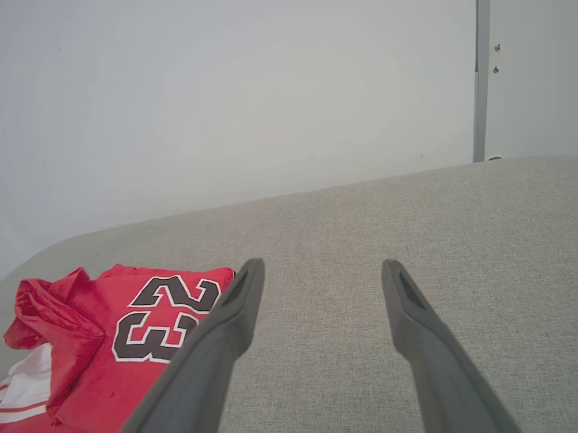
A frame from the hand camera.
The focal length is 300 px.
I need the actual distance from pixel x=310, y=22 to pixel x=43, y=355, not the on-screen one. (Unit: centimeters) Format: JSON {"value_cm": 57.0}
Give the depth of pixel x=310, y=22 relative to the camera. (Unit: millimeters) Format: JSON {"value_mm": 497}
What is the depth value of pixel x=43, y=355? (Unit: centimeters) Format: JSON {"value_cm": 29.8}
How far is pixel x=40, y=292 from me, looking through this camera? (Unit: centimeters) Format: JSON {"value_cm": 29.0}
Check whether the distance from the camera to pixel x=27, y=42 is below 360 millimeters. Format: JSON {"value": false}
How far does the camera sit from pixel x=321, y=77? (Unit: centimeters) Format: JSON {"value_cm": 55.0}
